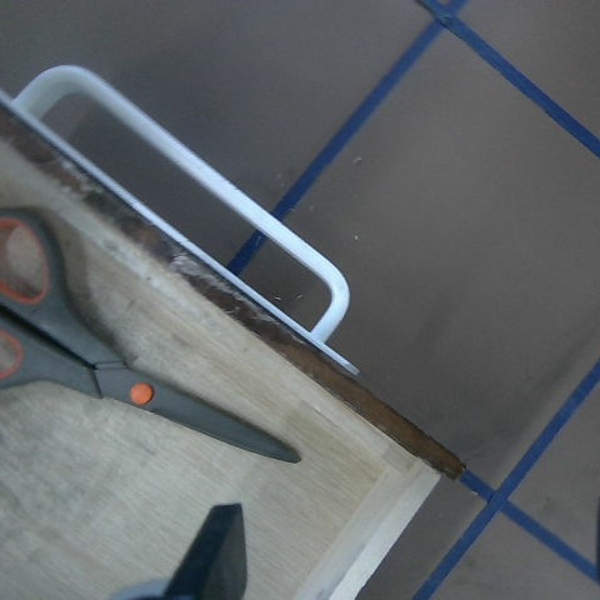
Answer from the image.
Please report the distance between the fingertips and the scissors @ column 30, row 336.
That's about 0.202m.
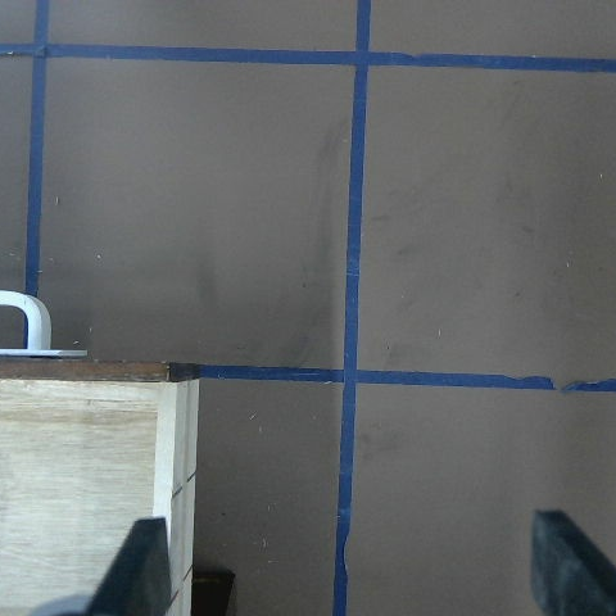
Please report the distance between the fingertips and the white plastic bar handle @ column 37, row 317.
That's about 0.220m.
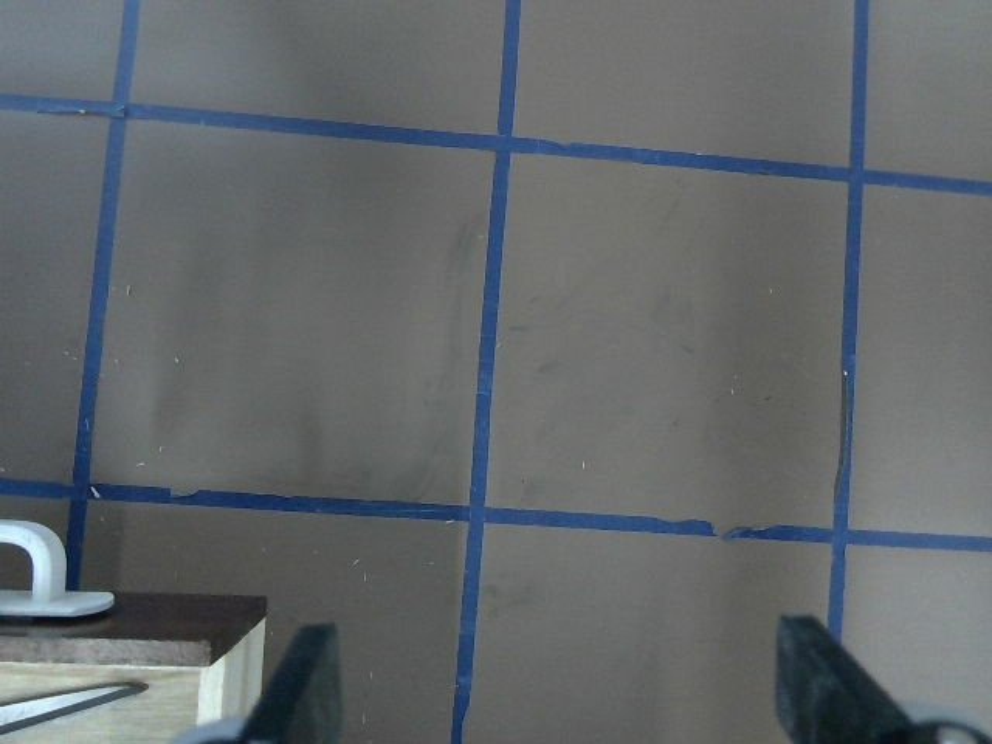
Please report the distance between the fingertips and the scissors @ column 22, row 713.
That's about 0.291m.
